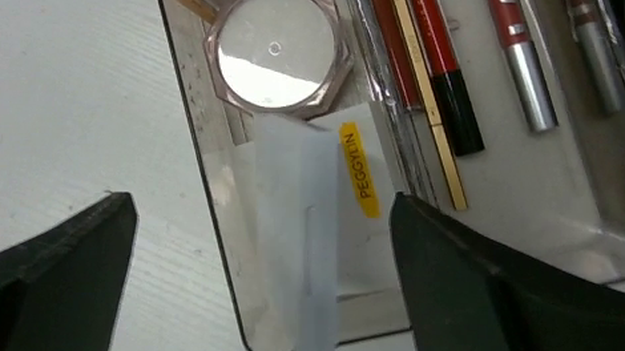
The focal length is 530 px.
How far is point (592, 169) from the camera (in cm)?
23.0
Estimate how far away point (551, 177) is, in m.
0.234
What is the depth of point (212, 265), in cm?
26.4
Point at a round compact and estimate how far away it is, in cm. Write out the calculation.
Location: (278, 53)
Edges: (216, 17), (341, 82)
Size in the image = √((341 - 216)² + (82 - 17)²) = 141 px
Actual size ≈ 6.4 cm
Depth = focal length · actual size / size in the image = 530 · 6.4 / 141 = 24.1 cm
